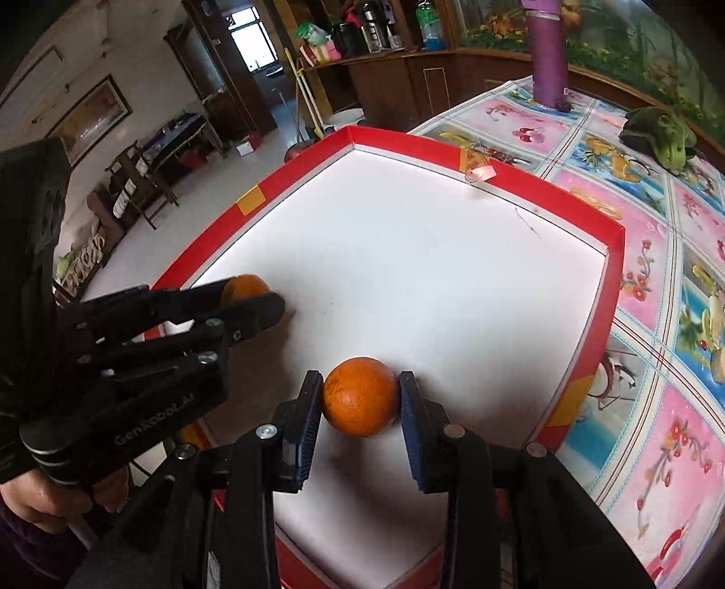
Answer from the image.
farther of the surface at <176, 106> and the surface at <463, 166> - The surface at <176, 106>
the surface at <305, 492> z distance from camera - 0.3 feet
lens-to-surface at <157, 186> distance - 7.6 feet
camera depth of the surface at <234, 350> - 0.5 feet
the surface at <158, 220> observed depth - 7.9 feet
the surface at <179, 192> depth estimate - 8.8 feet
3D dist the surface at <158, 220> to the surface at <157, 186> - 1.3 feet
